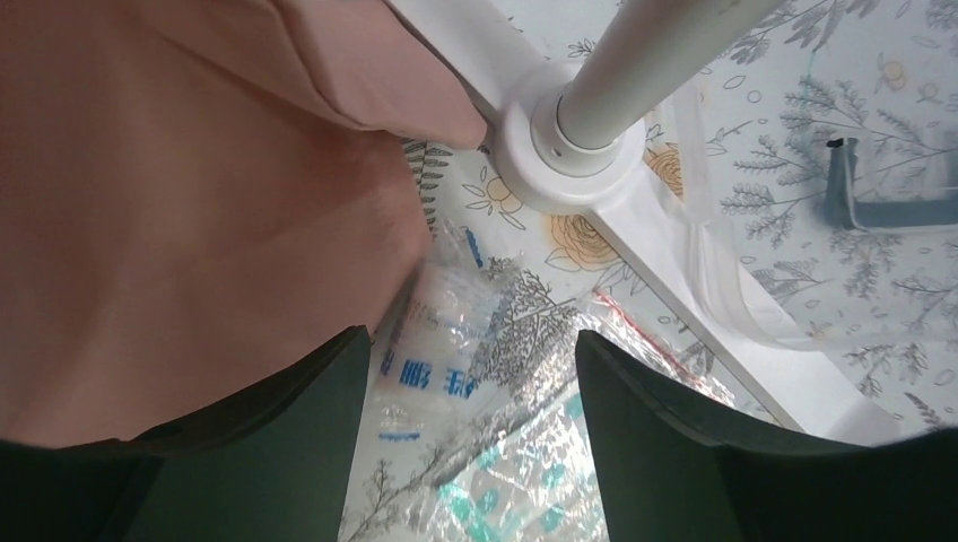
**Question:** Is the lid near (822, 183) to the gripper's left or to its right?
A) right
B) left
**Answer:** A

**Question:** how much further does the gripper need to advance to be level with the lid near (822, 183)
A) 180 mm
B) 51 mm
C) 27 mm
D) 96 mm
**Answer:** D

